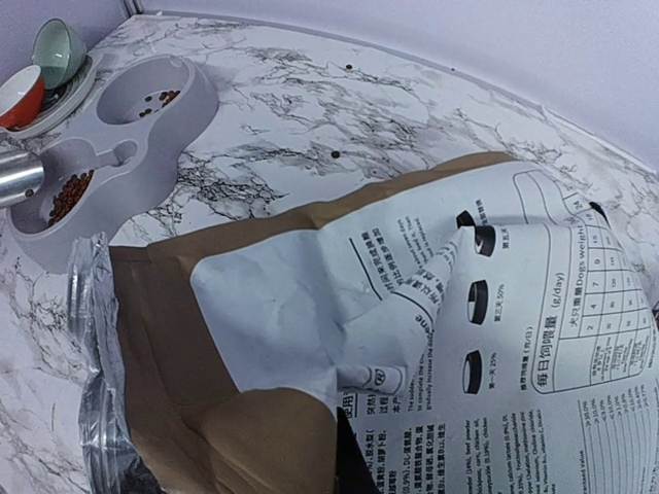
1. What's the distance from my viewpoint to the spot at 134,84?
The camera is separated from the spot at 134,84 by 39.1 centimeters.
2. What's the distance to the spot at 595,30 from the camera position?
The depth at the spot at 595,30 is 29.2 centimeters.
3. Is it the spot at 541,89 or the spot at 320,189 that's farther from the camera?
For the spot at 541,89 versus the spot at 320,189, the deeper object is the spot at 541,89.
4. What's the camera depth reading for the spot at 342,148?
The image puts the spot at 342,148 at a depth of 36.6 centimeters.
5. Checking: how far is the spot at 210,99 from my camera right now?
The spot at 210,99 has a depth from the camera of 38.6 centimeters.
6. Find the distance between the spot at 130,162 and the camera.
From the viewpoint of this photo, the spot at 130,162 is 30.2 centimeters away.
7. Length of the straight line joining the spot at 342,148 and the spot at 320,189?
The distance of the spot at 342,148 from the spot at 320,189 is about 5.8 centimeters.
